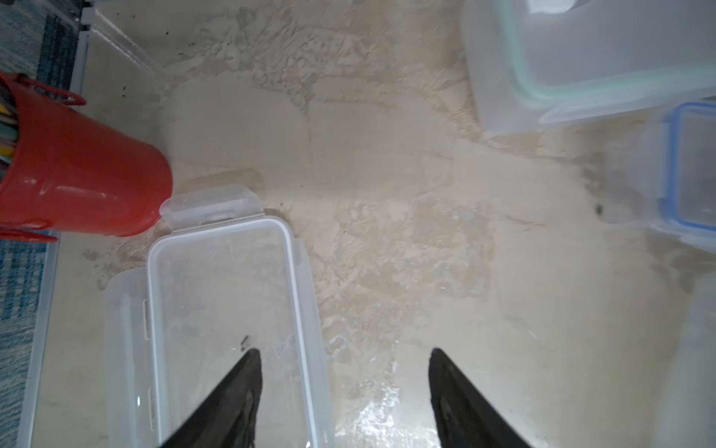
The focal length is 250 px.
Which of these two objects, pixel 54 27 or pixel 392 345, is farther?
pixel 54 27

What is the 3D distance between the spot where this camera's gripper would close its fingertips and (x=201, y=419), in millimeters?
49

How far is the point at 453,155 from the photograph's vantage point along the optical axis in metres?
0.232

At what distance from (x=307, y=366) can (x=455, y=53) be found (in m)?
0.304

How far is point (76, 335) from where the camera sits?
24.3 centimetres

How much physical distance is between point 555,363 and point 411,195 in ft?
0.571

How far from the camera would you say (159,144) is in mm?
256

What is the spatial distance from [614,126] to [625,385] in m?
0.202

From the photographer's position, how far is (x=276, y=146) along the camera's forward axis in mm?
245

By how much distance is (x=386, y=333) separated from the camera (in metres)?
0.219

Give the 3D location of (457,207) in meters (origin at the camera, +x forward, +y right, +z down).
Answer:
(0.226, 0.101, -0.009)

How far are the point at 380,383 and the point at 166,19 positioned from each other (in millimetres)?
413

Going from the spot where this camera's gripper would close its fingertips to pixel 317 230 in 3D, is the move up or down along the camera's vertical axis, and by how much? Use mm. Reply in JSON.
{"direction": "up", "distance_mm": 39}

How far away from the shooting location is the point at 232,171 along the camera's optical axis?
0.802 feet

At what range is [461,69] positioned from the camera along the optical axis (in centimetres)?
24.1

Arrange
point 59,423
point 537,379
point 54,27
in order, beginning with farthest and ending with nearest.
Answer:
point 54,27, point 59,423, point 537,379

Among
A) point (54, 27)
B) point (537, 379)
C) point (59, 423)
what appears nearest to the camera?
point (537, 379)

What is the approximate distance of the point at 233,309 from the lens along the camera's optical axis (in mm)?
223

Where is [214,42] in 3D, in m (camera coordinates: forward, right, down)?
(0.265, -0.140, -0.174)

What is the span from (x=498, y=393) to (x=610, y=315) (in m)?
0.110

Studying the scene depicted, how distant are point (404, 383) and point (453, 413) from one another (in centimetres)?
15.9

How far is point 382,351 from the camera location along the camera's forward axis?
0.712ft

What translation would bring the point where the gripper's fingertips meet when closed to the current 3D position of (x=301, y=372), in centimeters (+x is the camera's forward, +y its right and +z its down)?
(11.7, -3.8, 7.2)

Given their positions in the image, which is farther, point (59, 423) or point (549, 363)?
point (59, 423)

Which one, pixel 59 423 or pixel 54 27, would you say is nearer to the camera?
pixel 59 423

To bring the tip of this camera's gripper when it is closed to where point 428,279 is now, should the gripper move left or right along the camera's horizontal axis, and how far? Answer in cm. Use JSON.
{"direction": "right", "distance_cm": 7.2}

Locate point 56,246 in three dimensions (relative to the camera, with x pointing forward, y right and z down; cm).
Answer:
(25.9, -30.0, 2.8)
